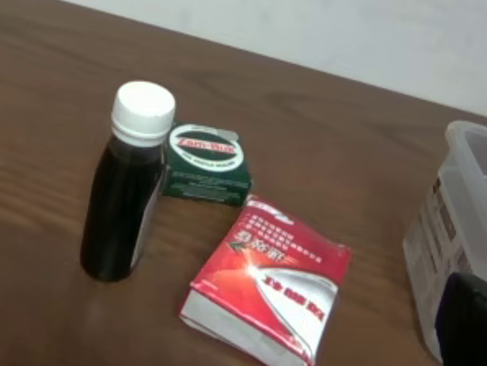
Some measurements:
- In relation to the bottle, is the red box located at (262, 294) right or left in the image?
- Right
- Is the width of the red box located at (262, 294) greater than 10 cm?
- No
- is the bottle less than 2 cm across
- No
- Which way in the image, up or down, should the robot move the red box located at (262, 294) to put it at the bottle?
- Up
